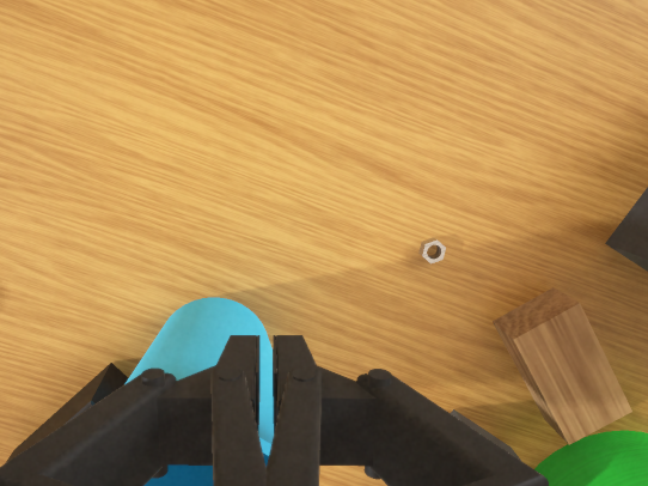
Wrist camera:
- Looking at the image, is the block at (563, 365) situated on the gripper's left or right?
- Right
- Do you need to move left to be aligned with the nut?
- No
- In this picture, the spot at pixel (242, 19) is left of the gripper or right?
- Left
